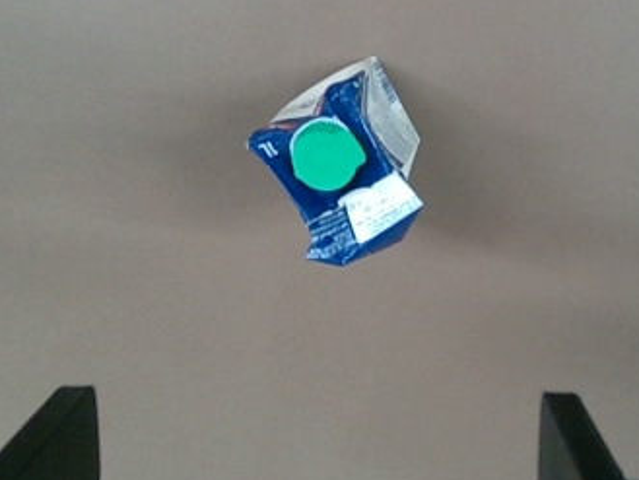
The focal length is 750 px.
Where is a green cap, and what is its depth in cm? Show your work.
Position in the image: (325, 152)
Endpoints: (298, 128), (349, 179)
Apparent size = √((349 − 298)² + (179 − 128)²) = 72 px
True size ≈ 3.4 cm
Distance from the camera = focal length × true size / apparent size = 750 × 3.4 / 72 = 35.4 cm
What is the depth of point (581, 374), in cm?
57.3
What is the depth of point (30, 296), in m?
0.58
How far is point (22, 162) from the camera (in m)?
0.57
